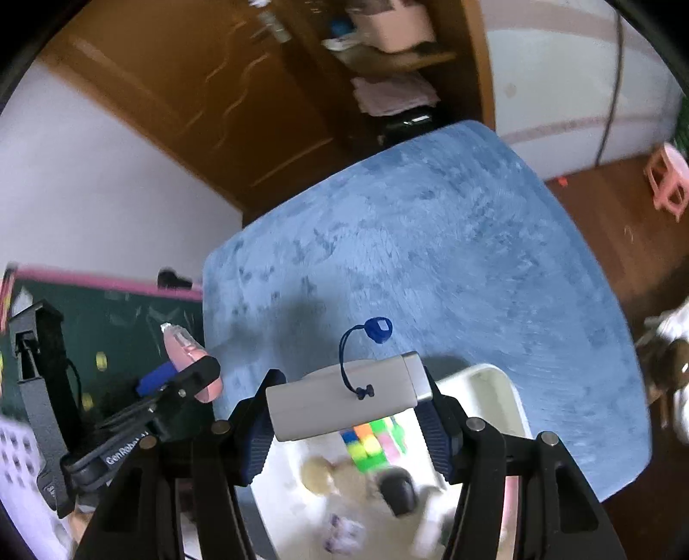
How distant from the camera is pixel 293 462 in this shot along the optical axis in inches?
13.09

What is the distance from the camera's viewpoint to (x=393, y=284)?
354mm

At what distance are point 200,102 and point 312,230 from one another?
1045 mm

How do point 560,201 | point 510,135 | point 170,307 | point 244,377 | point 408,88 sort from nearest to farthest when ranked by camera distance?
point 244,377, point 170,307, point 510,135, point 408,88, point 560,201

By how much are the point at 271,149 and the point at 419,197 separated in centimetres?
114.2

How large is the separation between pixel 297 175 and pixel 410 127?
0.77 metres

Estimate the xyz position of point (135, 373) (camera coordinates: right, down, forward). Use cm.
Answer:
(-47.5, 15.2, 43.4)

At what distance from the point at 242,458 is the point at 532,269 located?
0.35m

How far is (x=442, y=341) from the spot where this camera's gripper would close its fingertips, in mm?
211

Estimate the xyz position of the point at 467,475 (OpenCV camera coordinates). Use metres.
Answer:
(0.035, 0.050, 0.060)

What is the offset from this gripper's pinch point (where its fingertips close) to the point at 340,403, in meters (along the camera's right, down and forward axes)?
(-0.004, -0.003, -0.043)

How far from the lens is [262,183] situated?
4.465 ft

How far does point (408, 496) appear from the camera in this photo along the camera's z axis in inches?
9.68

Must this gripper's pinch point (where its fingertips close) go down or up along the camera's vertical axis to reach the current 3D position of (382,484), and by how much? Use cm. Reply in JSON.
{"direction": "down", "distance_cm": 17.6}

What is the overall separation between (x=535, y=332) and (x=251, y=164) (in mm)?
1448

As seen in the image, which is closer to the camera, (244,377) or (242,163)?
(244,377)

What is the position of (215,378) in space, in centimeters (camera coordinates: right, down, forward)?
(-9.2, 5.1, 16.3)

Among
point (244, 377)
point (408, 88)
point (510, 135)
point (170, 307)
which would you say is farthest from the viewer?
point (408, 88)

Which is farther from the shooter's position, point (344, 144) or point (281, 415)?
point (344, 144)

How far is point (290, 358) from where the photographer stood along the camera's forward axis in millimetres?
386

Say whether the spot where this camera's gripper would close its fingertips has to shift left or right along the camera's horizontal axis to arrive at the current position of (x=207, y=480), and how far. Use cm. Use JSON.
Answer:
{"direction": "left", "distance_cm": 3.8}

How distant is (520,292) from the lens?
0.28 metres

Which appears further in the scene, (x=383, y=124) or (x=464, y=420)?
(x=383, y=124)

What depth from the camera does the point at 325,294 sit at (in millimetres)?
392

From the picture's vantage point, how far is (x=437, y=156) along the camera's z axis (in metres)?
0.38

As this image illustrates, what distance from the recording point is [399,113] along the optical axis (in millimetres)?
782

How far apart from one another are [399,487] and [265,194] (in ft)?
5.17
